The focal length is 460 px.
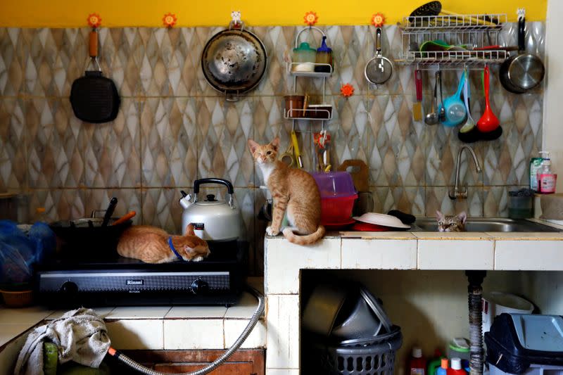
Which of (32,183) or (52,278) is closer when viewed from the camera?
(52,278)

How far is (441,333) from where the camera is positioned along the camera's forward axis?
2.33 meters

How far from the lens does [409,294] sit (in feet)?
7.63

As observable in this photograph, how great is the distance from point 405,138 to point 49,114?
1.84m

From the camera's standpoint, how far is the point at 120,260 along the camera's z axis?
1.87 meters

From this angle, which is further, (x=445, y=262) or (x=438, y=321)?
(x=438, y=321)

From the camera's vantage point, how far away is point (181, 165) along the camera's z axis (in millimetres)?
2414

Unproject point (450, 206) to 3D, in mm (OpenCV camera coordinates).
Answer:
(878, 99, 2416)

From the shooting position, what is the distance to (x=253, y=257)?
7.90ft

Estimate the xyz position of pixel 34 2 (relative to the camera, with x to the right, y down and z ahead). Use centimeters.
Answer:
(-126, -94, 236)

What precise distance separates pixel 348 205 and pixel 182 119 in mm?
989

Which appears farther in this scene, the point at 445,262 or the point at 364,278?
the point at 364,278

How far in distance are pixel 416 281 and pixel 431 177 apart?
0.54 metres

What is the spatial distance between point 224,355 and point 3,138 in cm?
168

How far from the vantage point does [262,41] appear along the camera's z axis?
2.35 meters

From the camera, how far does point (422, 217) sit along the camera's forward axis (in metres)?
2.42

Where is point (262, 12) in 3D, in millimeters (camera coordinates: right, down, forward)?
(-95, -893, 2363)

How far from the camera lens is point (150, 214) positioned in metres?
2.43

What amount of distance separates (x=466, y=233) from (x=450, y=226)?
29 centimetres

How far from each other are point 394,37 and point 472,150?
704mm

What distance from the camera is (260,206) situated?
7.93ft
